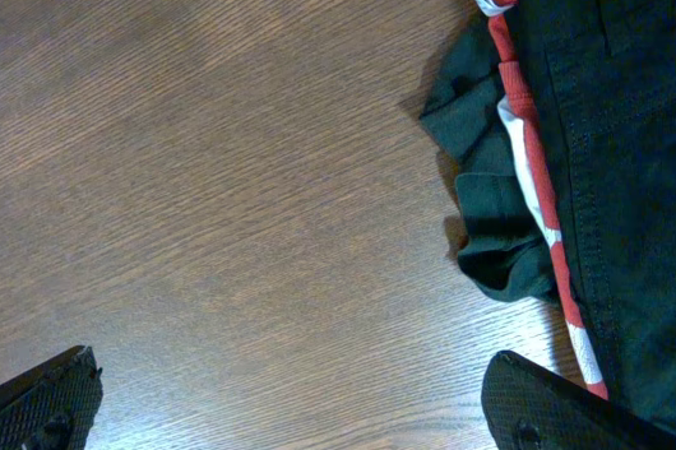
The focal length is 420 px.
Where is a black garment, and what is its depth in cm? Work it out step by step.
Location: (505, 263)
Endpoints: (450, 52), (514, 299)
Size in pixels = √((514 - 450)² + (299 - 52)²) = 255 px
Real size ≈ 14.6 cm
Depth = focal length × real size / size in pixels = 420 × 14.6 / 255 = 24.0 cm
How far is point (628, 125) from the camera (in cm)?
19.8
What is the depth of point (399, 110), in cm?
24.6
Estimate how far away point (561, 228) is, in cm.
21.6
